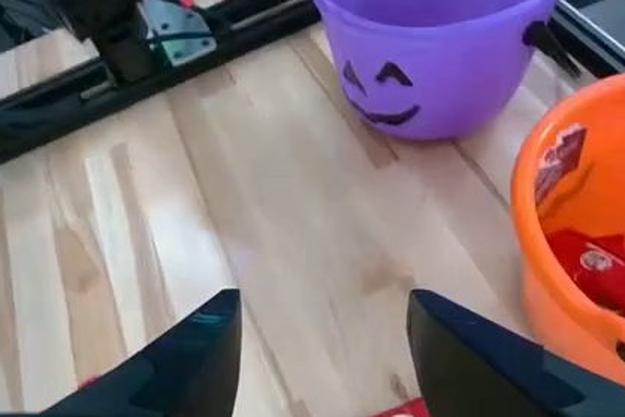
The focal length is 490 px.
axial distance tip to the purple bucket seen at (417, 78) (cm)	25.1
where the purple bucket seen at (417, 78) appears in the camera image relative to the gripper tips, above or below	above
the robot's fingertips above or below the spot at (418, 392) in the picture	above
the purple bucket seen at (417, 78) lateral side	right
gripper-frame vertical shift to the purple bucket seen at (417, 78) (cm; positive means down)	-3.8
